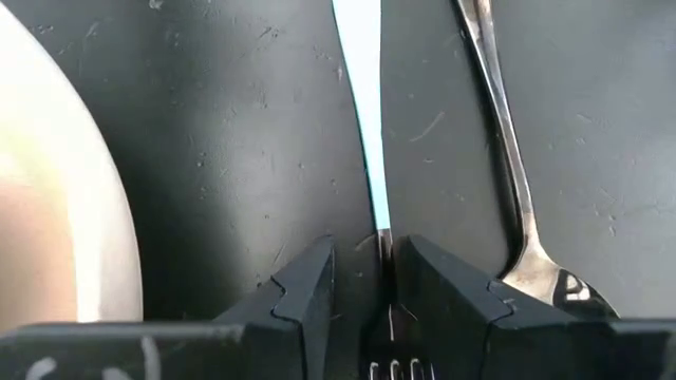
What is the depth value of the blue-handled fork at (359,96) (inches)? approx. 4.4 inches
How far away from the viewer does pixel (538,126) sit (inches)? approx. 4.4 inches
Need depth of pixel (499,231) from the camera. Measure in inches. approx. 4.2 inches
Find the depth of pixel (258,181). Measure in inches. approx. 4.2 inches
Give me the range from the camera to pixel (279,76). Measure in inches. approx. 4.5 inches
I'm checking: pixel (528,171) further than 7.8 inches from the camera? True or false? false
